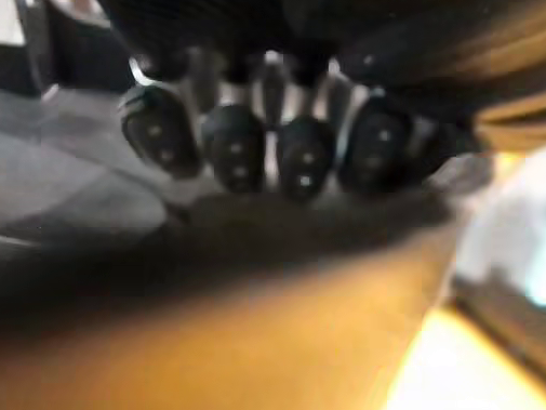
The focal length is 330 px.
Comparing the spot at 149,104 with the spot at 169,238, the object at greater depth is the spot at 169,238.
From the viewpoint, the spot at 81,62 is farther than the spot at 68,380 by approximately 8 cm.
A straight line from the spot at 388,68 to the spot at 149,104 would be 6 cm long.
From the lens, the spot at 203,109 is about 9 cm away.
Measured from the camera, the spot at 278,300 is 9 cm away.
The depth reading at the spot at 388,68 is 7 cm.
